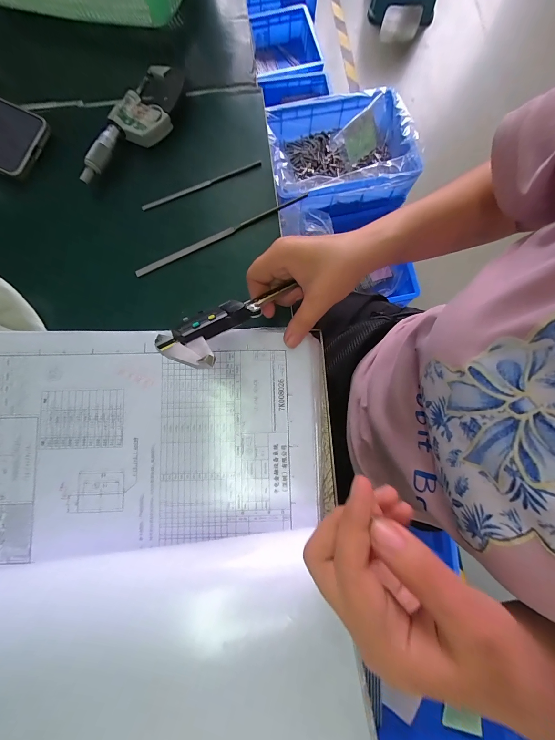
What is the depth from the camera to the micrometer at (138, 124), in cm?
32.7
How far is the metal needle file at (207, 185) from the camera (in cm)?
32.1
